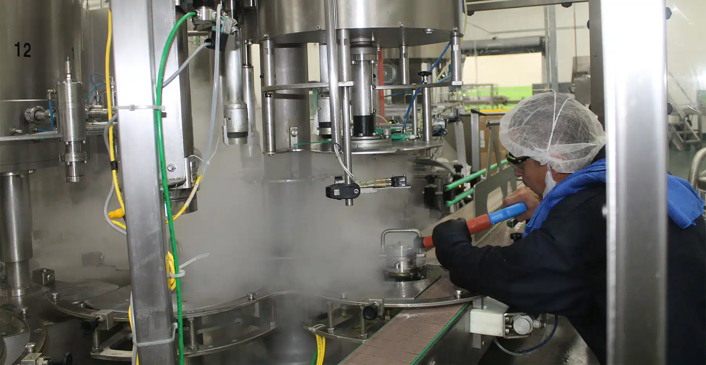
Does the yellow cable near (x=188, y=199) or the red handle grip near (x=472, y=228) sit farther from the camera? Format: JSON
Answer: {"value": "red handle grip"}
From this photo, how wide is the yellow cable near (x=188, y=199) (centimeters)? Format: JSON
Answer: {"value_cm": 0.7}
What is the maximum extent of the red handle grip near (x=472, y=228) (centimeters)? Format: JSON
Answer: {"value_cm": 21.5}
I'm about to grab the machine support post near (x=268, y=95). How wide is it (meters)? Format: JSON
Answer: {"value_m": 0.025}
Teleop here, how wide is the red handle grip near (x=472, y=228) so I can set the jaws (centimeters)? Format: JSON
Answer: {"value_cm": 3.8}
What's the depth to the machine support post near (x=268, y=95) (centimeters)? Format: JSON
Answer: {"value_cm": 252.7}
